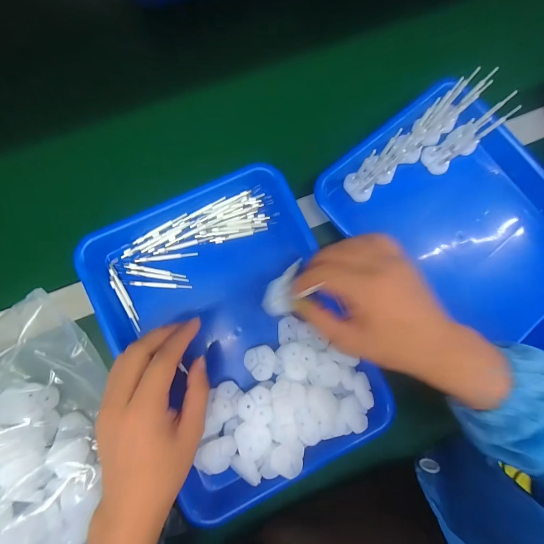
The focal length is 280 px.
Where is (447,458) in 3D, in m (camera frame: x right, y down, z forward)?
(0.196, 0.208, 0.310)

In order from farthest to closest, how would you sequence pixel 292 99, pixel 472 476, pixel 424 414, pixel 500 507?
pixel 292 99, pixel 424 414, pixel 472 476, pixel 500 507

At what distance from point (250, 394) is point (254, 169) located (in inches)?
9.83

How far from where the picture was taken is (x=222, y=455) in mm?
290

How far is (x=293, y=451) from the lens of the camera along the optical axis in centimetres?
28.6

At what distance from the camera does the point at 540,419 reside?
20.5 cm

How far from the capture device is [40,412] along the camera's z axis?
0.956 ft

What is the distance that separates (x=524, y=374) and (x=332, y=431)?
17.8cm

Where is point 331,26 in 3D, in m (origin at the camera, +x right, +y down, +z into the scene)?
(0.144, -0.594, 0.671)

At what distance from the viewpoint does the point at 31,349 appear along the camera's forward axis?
24.9cm

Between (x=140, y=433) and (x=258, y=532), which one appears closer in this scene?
(x=140, y=433)

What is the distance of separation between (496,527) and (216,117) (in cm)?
112.7

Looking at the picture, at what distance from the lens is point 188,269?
32.7 centimetres

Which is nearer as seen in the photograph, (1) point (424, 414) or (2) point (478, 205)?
(2) point (478, 205)

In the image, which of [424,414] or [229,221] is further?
[424,414]

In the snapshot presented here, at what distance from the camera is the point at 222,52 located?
29.84 inches

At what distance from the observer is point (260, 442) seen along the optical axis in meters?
0.286

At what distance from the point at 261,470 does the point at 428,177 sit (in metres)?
0.402

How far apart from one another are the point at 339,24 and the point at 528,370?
815 millimetres

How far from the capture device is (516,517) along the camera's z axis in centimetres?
22.0

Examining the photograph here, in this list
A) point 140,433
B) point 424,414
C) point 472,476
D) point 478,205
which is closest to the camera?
point 140,433

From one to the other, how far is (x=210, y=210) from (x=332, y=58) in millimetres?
634

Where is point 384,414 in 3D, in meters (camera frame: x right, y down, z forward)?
(0.123, 0.156, 0.304)
